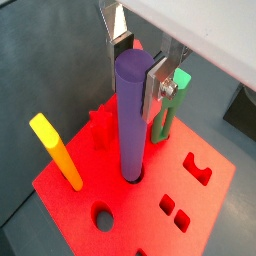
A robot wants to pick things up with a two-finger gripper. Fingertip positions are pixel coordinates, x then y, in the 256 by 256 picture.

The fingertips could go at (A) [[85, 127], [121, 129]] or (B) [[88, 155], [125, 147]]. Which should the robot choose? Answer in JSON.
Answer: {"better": "A", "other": "slips"}

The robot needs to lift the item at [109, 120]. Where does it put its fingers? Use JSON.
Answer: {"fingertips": [[85, 137], [120, 126]]}

